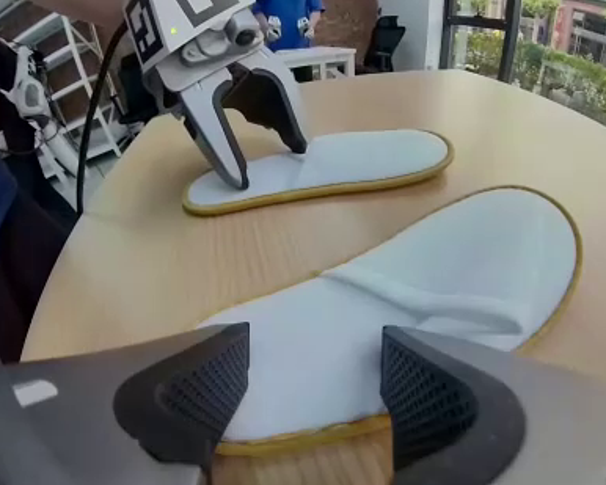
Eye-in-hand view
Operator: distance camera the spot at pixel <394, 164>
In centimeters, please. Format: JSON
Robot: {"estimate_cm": 19.1}
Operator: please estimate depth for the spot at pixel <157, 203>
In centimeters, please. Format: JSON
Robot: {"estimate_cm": 19.9}
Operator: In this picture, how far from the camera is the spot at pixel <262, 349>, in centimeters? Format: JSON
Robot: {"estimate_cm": 10.4}
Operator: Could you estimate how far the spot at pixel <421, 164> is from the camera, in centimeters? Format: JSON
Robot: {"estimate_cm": 18.5}
